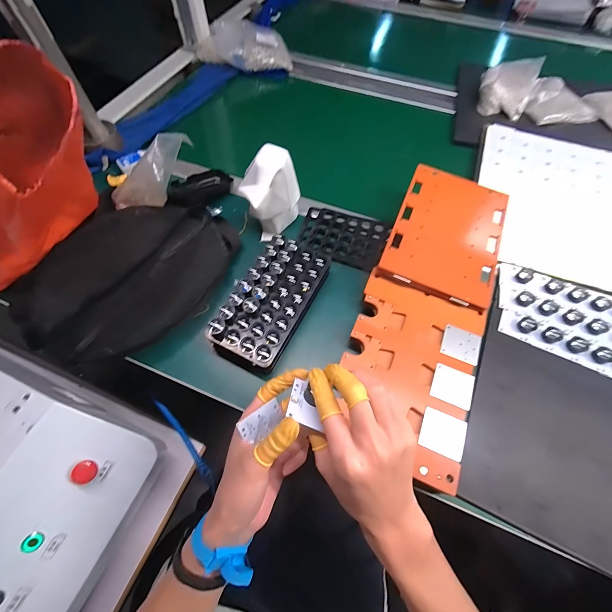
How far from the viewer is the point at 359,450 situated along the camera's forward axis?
227 mm

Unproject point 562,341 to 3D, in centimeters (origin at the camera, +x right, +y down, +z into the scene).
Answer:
(36.2, 5.1, 41.7)

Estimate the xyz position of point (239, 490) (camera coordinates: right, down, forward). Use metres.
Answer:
(-0.056, 0.156, 0.250)

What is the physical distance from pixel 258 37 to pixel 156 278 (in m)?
0.753

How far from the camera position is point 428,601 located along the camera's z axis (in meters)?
0.246

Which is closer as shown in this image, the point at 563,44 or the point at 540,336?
the point at 540,336

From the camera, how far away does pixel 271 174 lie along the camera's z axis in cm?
43.0

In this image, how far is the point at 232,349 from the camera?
1.256 ft

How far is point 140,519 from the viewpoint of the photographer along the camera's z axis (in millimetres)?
481

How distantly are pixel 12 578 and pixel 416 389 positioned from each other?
545 millimetres

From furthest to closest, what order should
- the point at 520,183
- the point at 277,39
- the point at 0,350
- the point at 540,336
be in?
the point at 277,39
the point at 0,350
the point at 520,183
the point at 540,336

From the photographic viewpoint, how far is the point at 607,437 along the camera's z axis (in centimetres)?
36.9

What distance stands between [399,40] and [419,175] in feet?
3.214

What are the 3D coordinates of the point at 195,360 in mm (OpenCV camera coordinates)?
(-167, 82, 446)

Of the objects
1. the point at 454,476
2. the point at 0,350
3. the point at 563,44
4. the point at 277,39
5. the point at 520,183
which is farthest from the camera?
the point at 563,44

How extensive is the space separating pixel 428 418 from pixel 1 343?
0.898m

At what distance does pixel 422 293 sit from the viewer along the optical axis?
426 millimetres

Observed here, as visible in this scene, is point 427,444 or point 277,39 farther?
point 277,39

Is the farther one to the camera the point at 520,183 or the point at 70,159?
the point at 520,183

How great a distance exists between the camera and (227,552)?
0.262 metres

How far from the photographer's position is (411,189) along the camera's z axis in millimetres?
492

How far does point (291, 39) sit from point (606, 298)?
1331 mm

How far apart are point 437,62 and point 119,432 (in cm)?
150.3
